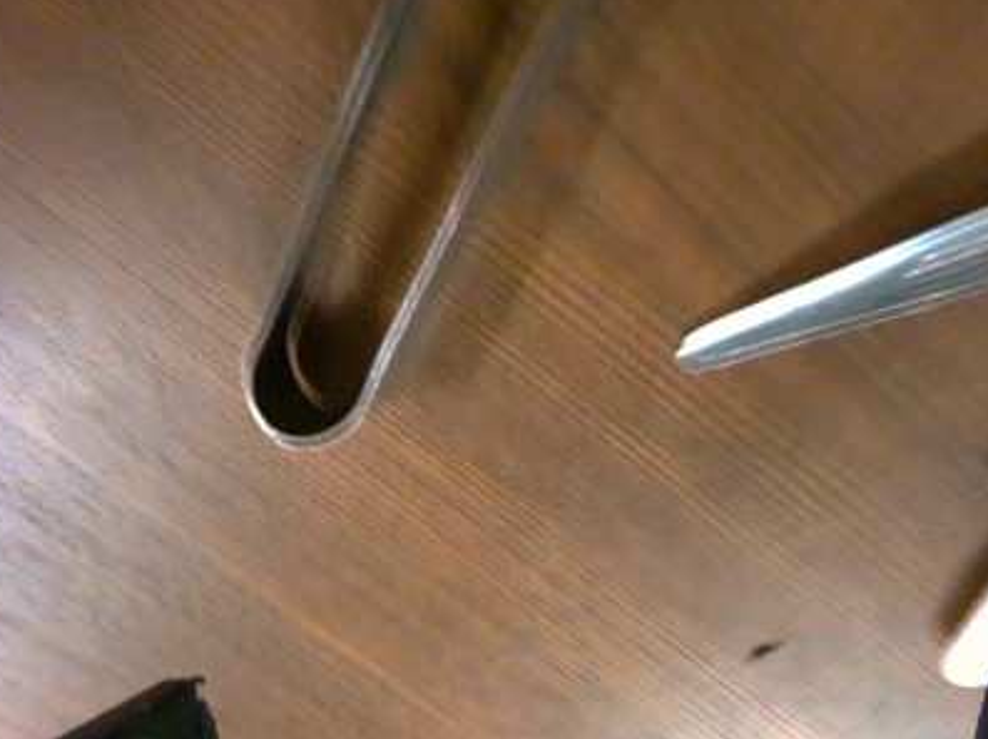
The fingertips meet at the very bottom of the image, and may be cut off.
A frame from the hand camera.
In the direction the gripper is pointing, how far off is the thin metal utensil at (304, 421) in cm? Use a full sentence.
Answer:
The axial distance from the jaws to the thin metal utensil at (304, 421) is 7.0 cm.
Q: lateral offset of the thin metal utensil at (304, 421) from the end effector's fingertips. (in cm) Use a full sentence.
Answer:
The lateral offset of the thin metal utensil at (304, 421) from the gripper fingertips is 5.7 cm left.
